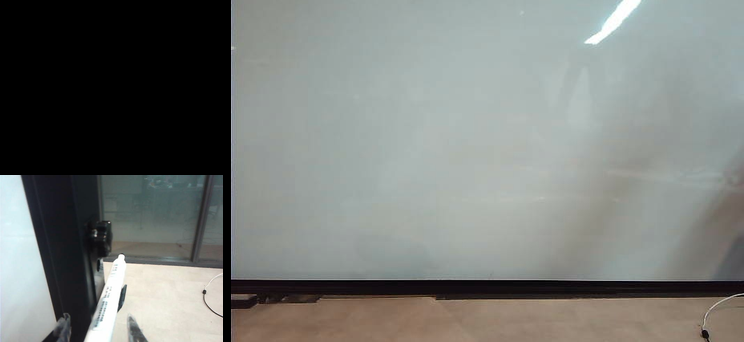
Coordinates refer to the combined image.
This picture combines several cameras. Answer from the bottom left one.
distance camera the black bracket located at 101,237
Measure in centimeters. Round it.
9 cm

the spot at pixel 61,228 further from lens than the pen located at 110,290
Nope

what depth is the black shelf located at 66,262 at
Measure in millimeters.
90 mm

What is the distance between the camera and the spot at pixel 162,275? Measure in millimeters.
1639 mm

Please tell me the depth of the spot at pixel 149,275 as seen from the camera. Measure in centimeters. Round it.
165 cm

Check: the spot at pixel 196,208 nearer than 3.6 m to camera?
Yep

